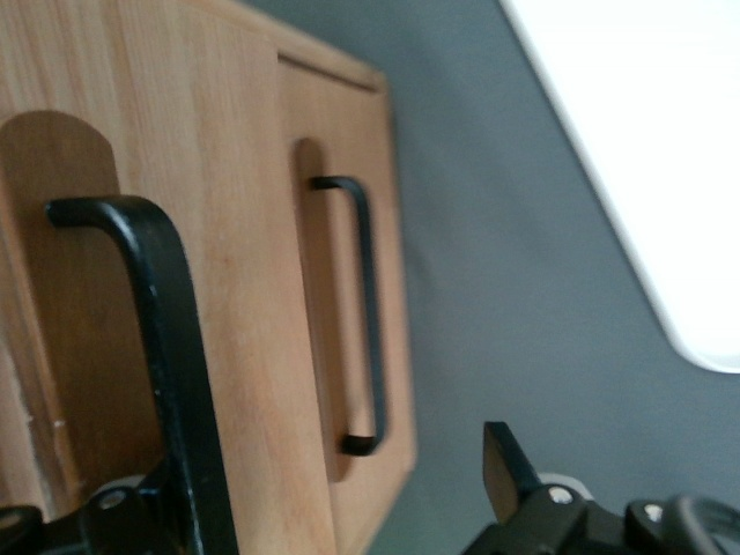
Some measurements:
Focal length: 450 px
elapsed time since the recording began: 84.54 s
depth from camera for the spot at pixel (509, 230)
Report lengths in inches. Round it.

13 inches

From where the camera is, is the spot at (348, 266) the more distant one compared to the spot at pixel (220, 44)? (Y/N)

Y

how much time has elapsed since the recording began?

84.54 s

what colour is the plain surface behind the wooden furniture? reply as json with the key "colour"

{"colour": "grey"}

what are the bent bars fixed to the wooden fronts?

handles

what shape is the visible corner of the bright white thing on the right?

rounded

